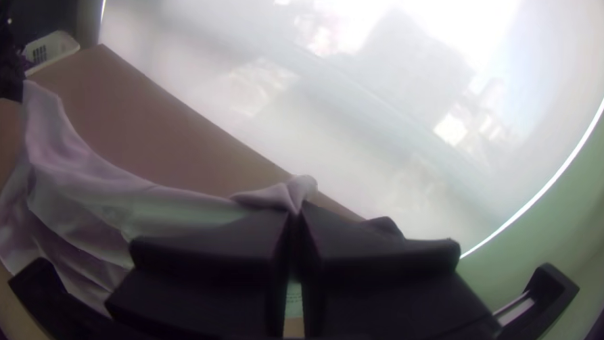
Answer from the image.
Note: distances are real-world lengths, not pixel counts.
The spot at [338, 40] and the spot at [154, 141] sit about 442 mm from each other.
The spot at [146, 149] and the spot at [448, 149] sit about 670 mm from each other.
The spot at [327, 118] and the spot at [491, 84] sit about 406 mm from each other.
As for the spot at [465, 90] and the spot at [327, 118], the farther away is the spot at [327, 118].
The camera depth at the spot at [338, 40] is 432 mm.
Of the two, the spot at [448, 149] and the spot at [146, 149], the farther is the spot at [448, 149].
